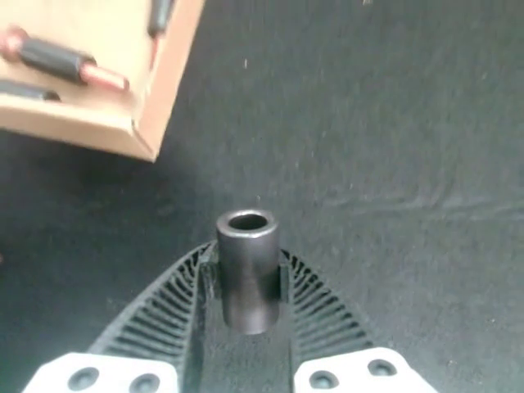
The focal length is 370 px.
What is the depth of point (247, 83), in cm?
22.2
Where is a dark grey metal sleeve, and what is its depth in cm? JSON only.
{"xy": [246, 232], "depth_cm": 10.6}
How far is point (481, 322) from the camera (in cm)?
19.7
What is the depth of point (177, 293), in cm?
10.0
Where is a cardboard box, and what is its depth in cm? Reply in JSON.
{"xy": [93, 118], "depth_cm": 16.3}
